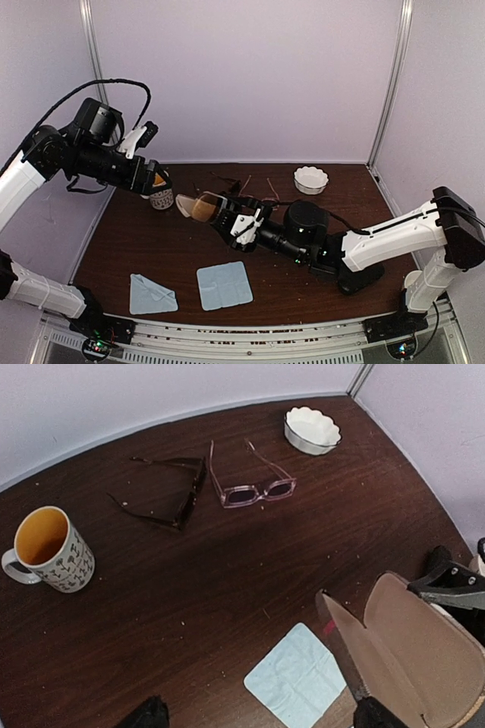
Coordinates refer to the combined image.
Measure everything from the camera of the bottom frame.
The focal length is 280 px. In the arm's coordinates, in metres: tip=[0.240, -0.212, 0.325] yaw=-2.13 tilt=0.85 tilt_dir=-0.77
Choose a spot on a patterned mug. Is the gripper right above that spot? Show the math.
Patterned mug: pixel (49, 549)
Where the gripper would land: (210, 689)
Offset right in the image ≈ -0.267 m
Offset up in the image ≈ 0.169 m
Image right, in the arm's axes = (cos(yaw), sin(yaw)) = (cos(-2.13), sin(-2.13)) = (-0.531, -0.848)
Image up, in the arm's axes = (-sin(yaw), cos(yaw)) = (0.848, -0.531)
Move = offset right · image right + offset up · image up = -0.267 · (-0.531, -0.848) + 0.169 · (0.848, -0.531) = (0.285, 0.137) m
Goal = tip + move = (0.240, -0.212) + (0.285, 0.137) = (0.525, -0.075) m
Distance to move = √(0.285² + 0.137²) = 0.316 m
Lined up (within 0.02 m)? 0.316 ≥ 0.02, so no
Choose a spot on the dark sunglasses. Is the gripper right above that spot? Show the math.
Dark sunglasses: pixel (186, 509)
Where the gripper would land: (210, 689)
Offset right in the image ≈ -0.062 m
Offset up in the image ≈ 0.280 m
Image right, in the arm's axes = (cos(yaw), sin(yaw)) = (cos(-2.13), sin(-2.13)) = (-0.531, -0.848)
Image up, in the arm's axes = (-sin(yaw), cos(yaw)) = (0.848, -0.531)
Move = offset right · image right + offset up · image up = -0.062 · (-0.531, -0.848) + 0.280 · (0.848, -0.531) = (0.270, -0.096) m
Goal = tip + move = (0.240, -0.212) + (0.270, -0.096) = (0.510, -0.308) m
Distance to move = √(0.270² + (-0.096)²) = 0.287 m
Lined up (within 0.02 m)? 0.287 ≥ 0.02, so no
